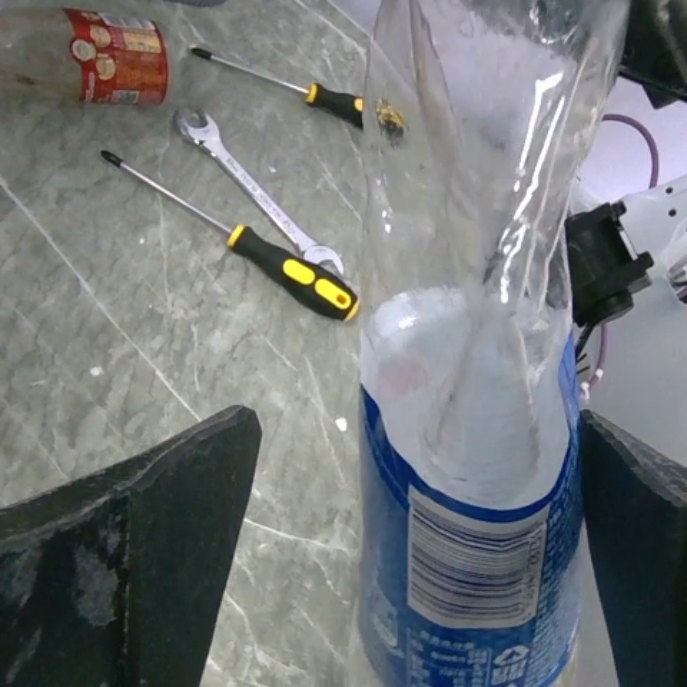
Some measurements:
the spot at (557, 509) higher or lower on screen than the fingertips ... lower
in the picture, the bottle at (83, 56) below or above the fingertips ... above
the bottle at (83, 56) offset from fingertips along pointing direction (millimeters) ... 300
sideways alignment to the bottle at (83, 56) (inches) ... 9 left
